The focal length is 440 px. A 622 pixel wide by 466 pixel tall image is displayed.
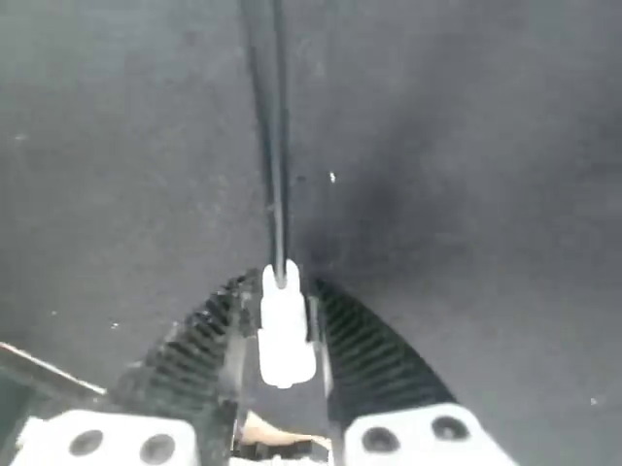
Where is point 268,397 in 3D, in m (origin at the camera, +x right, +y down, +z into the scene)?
(-0.016, 0.076, 0.196)

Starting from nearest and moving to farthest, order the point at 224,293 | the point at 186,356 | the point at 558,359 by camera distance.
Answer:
the point at 186,356, the point at 224,293, the point at 558,359

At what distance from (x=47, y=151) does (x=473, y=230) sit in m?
0.121

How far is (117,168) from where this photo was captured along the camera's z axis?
0.402 ft

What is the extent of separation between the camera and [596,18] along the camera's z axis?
9.0cm

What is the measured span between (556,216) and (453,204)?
0.028 metres

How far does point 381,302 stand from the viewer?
150 mm

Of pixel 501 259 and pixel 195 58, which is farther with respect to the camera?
pixel 501 259

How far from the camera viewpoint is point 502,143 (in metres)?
0.109

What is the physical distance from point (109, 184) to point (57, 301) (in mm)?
63

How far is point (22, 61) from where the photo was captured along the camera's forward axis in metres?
0.105

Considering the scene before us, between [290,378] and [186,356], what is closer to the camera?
[186,356]

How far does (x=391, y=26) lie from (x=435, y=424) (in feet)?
0.261

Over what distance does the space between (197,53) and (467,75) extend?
6.1cm

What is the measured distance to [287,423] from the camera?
211 mm

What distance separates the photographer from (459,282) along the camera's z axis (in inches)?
5.56

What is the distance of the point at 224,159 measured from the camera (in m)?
0.118

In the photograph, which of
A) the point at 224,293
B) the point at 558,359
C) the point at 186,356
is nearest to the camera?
the point at 186,356

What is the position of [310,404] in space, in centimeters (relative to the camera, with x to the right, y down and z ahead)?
(0.2, 8.0, 19.7)

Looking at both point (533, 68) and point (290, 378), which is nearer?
point (533, 68)

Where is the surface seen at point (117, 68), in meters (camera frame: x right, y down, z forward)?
(-0.044, -0.037, 0.104)

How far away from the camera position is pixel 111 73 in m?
0.105

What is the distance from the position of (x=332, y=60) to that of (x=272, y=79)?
1.5cm
